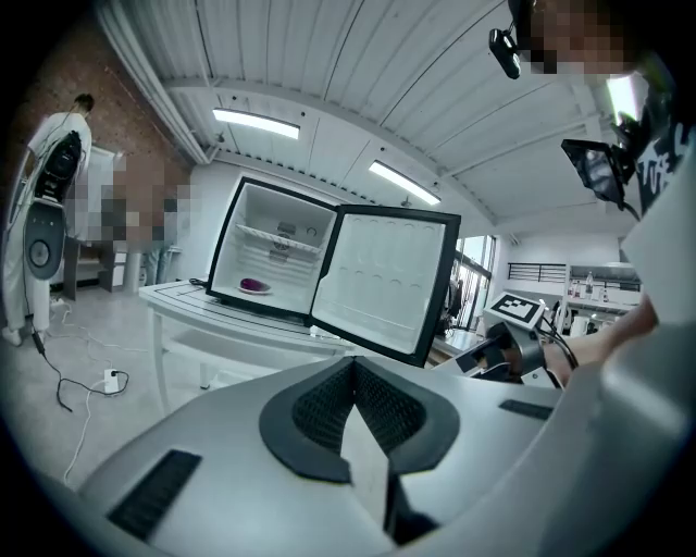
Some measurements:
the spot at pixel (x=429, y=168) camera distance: 1.84 m
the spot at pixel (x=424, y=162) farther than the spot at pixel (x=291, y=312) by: 1.20 m
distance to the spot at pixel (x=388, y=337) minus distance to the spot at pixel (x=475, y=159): -1.06 m
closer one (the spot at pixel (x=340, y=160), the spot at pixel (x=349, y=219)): The spot at pixel (x=349, y=219)
